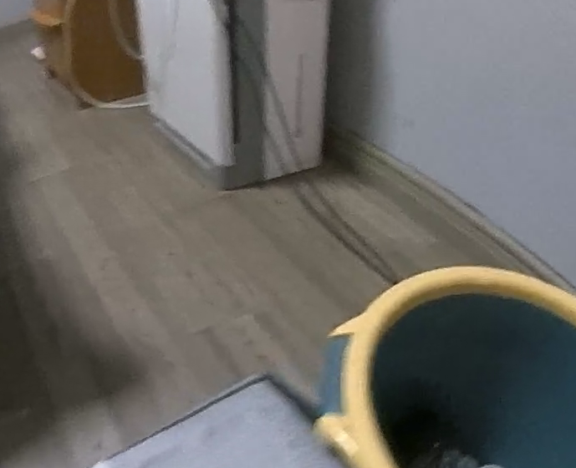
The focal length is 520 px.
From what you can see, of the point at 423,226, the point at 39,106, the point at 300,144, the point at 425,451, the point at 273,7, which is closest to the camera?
the point at 425,451

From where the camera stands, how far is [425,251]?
868mm

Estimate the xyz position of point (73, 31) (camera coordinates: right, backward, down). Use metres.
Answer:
(-0.548, -1.242, -0.583)

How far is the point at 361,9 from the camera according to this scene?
0.91 m

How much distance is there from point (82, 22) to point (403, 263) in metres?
1.04

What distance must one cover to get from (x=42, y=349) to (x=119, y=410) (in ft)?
0.54

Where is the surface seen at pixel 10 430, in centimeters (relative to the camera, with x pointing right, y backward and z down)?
(-33.6, -52.2, 22.6)

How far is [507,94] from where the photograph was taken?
0.72m

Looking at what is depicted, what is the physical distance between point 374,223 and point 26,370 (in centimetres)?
63.0

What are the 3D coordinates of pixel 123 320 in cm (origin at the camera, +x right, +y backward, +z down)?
(-23.1, -69.0, 11.8)

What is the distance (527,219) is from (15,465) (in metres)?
0.80

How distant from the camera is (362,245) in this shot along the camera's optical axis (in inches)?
34.27

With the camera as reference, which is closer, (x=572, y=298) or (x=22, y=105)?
(x=572, y=298)

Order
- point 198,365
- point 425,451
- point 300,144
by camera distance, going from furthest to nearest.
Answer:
point 300,144 > point 198,365 > point 425,451

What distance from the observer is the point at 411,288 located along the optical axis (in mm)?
366

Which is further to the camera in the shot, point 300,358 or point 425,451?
point 300,358

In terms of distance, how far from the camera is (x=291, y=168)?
1.05 m

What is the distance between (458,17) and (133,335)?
695 millimetres

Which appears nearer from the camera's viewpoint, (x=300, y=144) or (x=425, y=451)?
(x=425, y=451)

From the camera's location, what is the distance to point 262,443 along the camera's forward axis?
0.943 feet

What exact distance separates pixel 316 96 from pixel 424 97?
0.729 ft

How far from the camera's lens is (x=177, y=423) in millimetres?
300

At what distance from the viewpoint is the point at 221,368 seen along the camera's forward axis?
630mm
